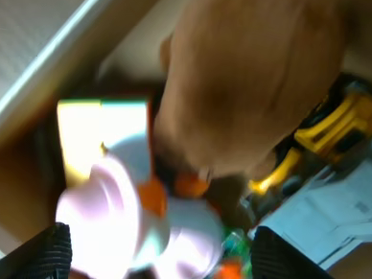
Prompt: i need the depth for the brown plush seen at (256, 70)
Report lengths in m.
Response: 0.130 m.

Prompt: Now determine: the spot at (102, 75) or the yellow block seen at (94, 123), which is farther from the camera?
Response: The spot at (102, 75).

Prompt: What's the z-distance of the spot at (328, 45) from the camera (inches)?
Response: 5.1 in.

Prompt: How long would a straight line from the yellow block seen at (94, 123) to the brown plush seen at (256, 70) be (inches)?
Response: 3.5 in.

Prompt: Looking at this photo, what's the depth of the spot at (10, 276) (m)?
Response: 0.064 m.

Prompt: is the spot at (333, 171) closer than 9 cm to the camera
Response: No.

